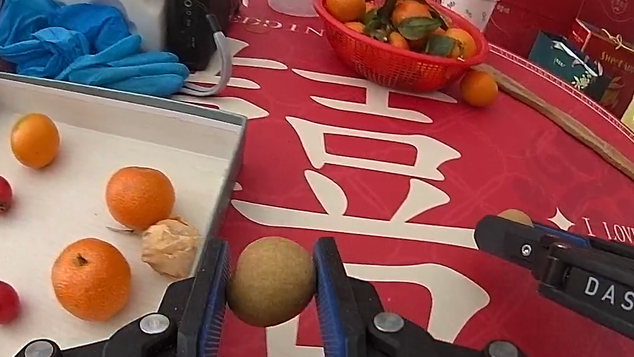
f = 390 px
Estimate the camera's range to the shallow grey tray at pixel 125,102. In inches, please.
9.2 inches.
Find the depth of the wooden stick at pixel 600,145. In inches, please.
11.5 inches.
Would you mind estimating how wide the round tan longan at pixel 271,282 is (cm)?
2.3 centimeters.
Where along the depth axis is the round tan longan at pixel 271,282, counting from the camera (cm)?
10.1 centimeters.
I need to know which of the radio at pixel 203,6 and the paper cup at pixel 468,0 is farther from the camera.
The paper cup.
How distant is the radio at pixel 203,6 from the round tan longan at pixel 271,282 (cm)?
23.5 centimeters.
